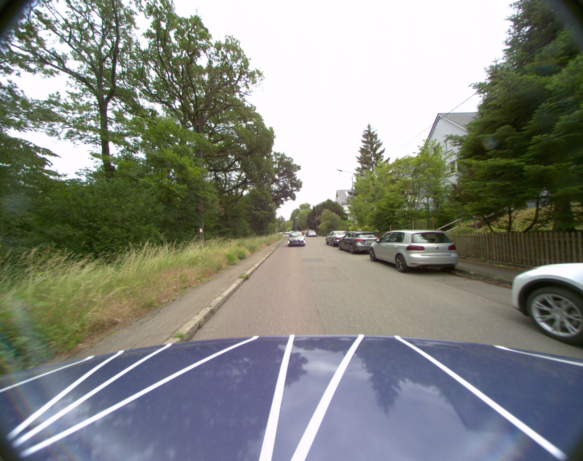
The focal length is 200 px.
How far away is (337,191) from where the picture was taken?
72247mm

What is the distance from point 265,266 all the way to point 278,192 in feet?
124

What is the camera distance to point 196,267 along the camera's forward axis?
6803 millimetres

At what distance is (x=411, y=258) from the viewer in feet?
21.7

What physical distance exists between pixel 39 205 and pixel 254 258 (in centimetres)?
1646

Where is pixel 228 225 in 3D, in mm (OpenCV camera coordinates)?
(-8254, -980, 26190)

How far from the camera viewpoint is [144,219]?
10.7m

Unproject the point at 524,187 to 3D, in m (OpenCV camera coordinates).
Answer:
(6.51, -1.26, 5.75)

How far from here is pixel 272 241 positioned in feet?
89.0

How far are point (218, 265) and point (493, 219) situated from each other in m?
10.5

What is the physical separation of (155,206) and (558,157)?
1566 centimetres

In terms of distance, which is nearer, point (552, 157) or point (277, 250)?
point (552, 157)

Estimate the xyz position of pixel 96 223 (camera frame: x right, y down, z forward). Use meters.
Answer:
(-8.43, -0.42, 8.80)

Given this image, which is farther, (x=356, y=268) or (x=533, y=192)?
(x=356, y=268)

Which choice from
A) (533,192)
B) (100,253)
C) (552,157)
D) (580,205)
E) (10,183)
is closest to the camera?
(580,205)

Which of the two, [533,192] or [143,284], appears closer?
[143,284]

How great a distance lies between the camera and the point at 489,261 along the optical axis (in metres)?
7.32

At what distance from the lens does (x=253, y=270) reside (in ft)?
27.4

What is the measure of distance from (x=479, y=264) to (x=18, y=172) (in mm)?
24971

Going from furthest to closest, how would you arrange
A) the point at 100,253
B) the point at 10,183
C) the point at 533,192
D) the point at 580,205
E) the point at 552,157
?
the point at 10,183 → the point at 100,253 → the point at 552,157 → the point at 533,192 → the point at 580,205

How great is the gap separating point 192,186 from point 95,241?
7478 mm

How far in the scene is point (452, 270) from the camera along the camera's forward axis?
6.43 m

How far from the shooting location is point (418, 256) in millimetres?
6552
